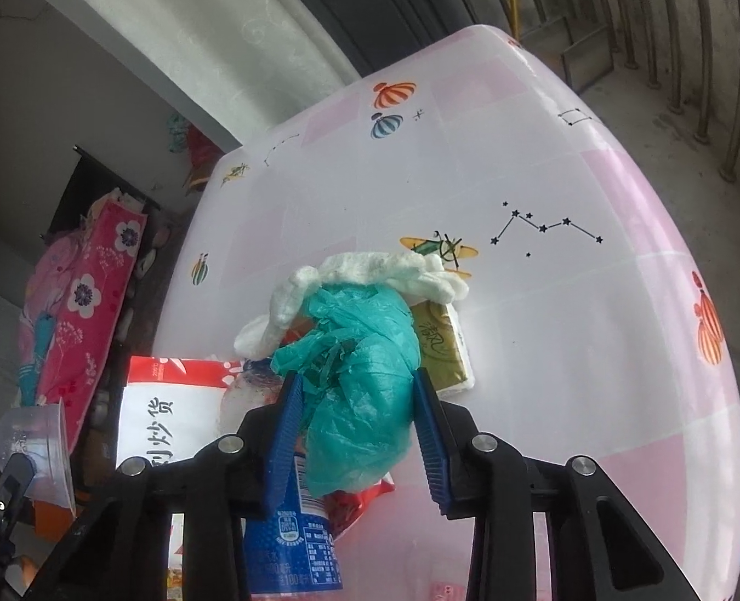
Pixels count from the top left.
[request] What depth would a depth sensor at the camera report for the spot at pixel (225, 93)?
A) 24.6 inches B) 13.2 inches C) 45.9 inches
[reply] A
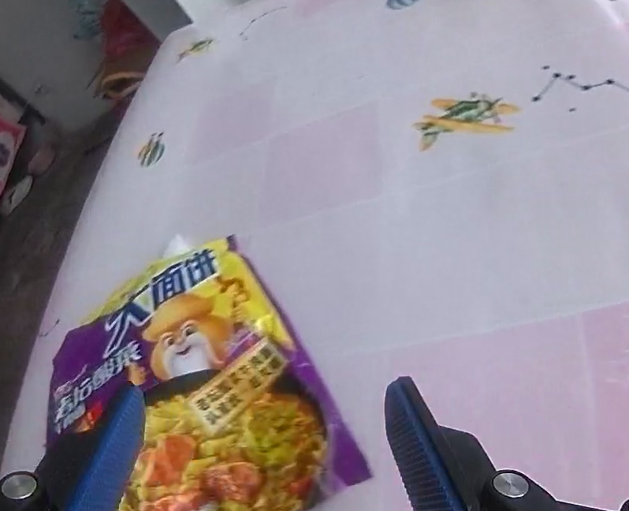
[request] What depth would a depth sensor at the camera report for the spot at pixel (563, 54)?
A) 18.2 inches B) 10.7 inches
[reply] B
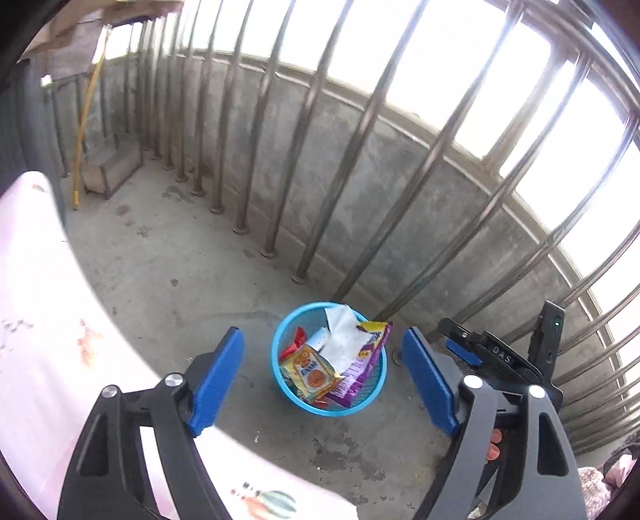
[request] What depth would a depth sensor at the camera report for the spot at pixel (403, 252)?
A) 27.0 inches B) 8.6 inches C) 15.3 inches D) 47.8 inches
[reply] A
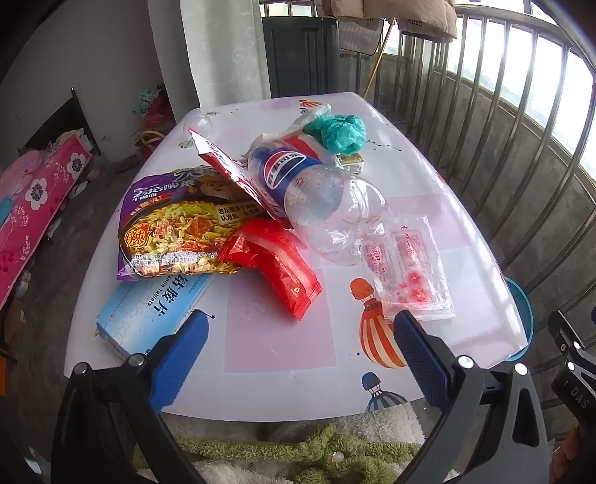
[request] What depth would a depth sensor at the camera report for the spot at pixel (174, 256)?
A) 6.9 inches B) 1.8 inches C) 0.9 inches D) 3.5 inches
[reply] A
